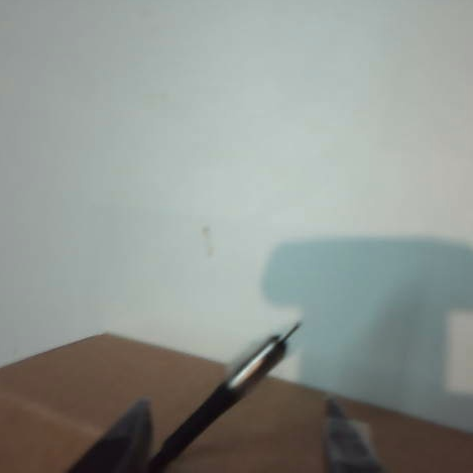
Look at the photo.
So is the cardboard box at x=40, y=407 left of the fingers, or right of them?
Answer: Left.
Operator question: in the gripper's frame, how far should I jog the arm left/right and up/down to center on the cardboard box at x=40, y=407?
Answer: Left by 72 mm; down by 47 mm.
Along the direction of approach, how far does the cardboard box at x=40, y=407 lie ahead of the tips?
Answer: Approx. 41 mm.
